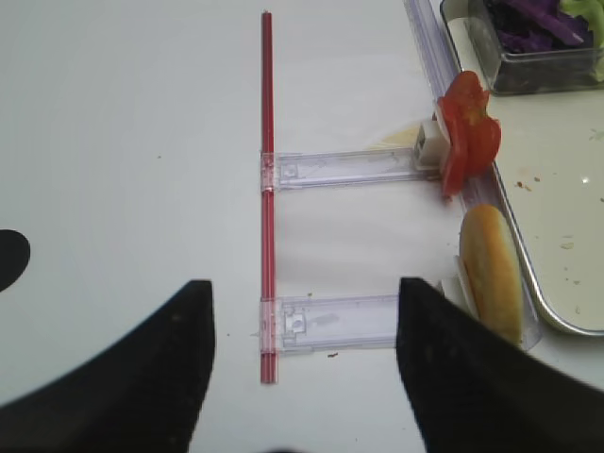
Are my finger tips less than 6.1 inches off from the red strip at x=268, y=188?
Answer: No.
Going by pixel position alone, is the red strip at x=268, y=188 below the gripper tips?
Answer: No.
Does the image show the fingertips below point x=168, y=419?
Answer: No.
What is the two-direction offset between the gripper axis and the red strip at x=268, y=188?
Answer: Left by 1.1 inches / down by 2.4 inches.
